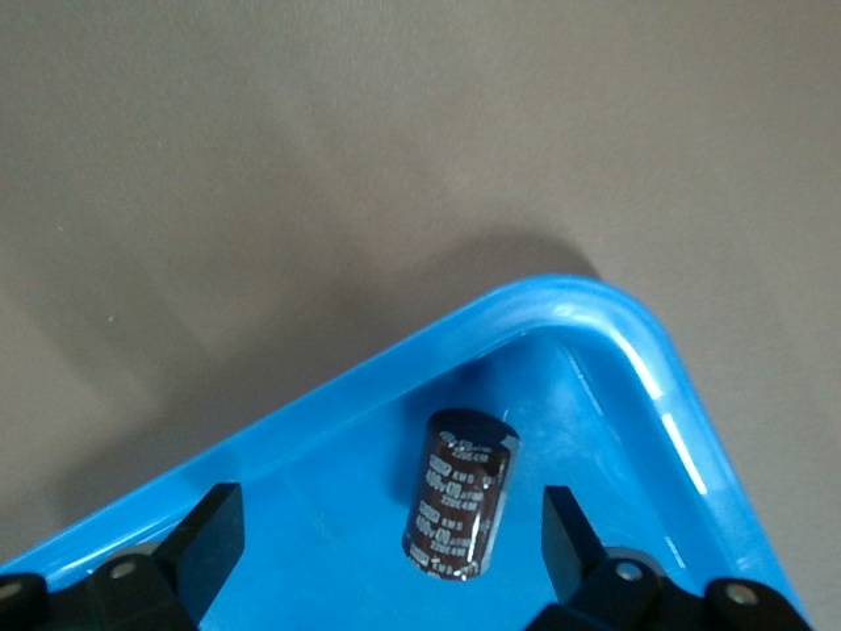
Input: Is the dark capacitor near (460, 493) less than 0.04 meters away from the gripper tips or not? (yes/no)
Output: Yes
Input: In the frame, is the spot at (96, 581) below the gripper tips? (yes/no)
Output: Yes
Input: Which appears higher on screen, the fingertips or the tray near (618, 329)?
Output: The tray near (618, 329)
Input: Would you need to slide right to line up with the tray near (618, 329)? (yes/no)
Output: Yes
